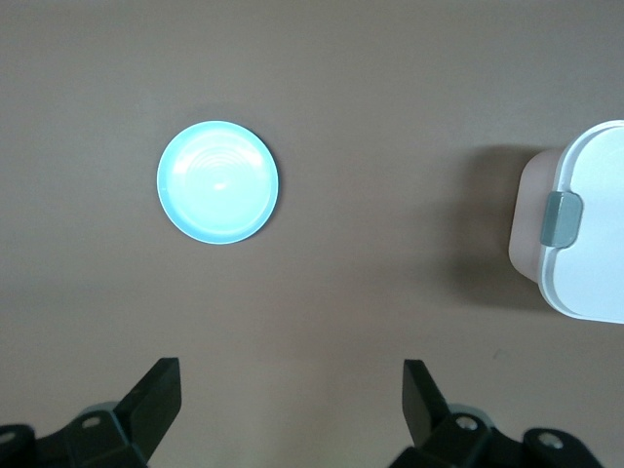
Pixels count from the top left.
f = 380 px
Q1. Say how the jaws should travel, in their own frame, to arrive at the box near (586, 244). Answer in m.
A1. Right by 0.328 m; up by 0.031 m; forward by 0.279 m

